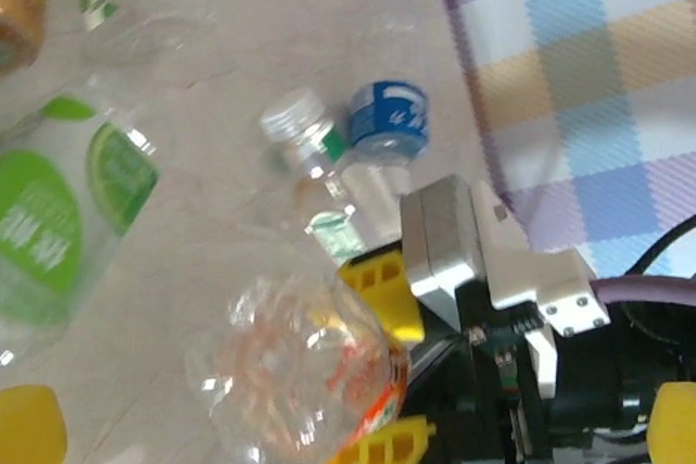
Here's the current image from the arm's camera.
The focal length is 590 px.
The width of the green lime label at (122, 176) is 3.1 centimetres.
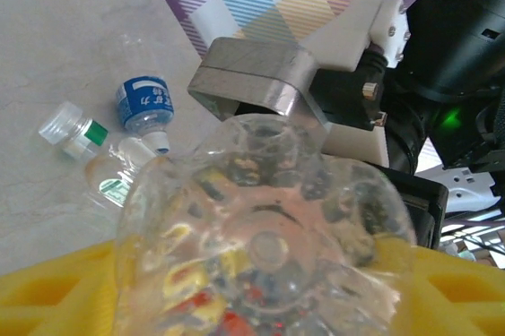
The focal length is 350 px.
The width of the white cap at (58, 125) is 2.0 centimetres.
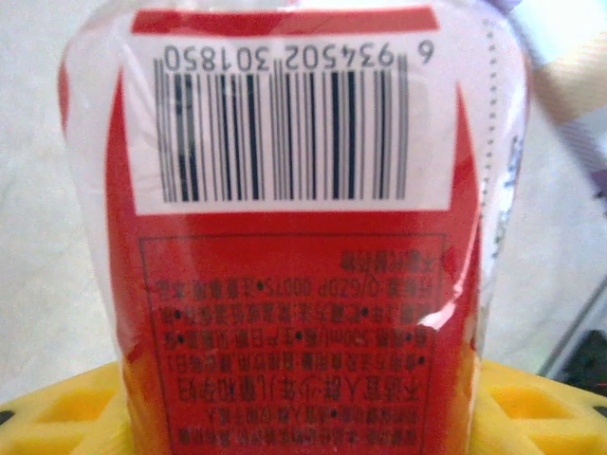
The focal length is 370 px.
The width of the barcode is 1.8 centimetres.
